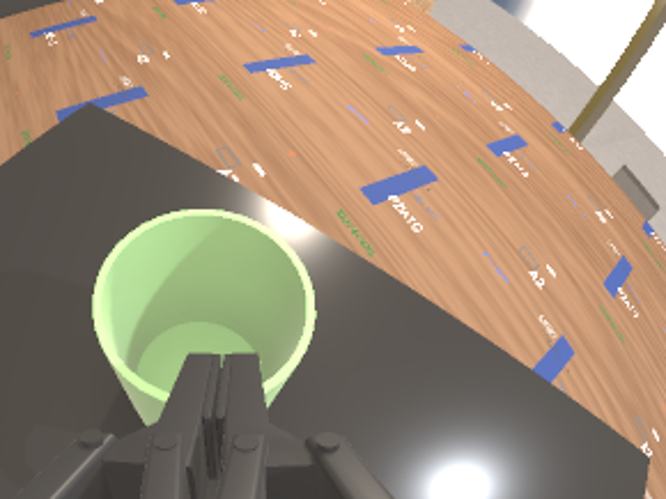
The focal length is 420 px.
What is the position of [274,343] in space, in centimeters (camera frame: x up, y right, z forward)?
(-4.5, -2.8, 19.7)

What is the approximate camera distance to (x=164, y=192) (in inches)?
11.13

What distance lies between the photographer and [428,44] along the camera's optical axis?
22.74 inches

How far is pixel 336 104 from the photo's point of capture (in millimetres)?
407

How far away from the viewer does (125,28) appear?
16.09 inches

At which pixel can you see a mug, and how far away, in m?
(200, 302), 0.213 m

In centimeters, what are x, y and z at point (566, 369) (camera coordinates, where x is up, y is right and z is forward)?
(-9.2, 19.5, 30.3)

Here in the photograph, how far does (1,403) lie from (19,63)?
0.37 m

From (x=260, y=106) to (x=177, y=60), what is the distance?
0.11 meters

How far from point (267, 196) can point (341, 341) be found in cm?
12.2

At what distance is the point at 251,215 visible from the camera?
0.960ft

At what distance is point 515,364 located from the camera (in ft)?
0.94

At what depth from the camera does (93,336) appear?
0.21 metres

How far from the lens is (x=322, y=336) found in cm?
25.5
